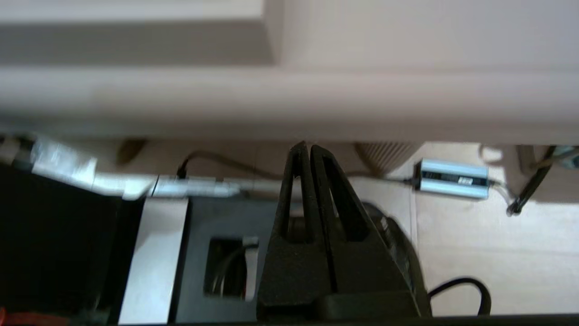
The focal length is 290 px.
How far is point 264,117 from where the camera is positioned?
0.917 ft

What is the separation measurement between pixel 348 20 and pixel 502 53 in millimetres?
130

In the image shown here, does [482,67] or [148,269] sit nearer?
[482,67]

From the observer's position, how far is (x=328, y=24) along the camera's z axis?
10.29 inches

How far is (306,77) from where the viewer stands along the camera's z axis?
25.9 cm

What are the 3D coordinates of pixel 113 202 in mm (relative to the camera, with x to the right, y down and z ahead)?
(-254, 55, 414)

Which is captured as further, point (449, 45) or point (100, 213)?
point (100, 213)

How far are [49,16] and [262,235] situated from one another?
12.24 inches

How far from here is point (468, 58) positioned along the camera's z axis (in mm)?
238

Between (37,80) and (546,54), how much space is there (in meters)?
0.478

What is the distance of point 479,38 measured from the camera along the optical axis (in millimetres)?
240

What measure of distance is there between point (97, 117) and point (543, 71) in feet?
1.381

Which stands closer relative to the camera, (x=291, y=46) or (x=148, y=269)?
(x=291, y=46)

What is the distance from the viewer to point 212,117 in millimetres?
290

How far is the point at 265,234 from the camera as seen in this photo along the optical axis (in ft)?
1.283

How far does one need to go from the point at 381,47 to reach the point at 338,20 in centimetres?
4.7

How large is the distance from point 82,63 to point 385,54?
294 mm

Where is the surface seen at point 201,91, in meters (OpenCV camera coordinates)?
(-0.086, -0.070, 0.279)

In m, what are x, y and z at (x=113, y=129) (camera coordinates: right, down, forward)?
(-0.206, -0.041, 0.335)

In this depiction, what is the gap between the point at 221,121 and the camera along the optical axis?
294 millimetres

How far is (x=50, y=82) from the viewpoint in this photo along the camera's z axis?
11.92 inches
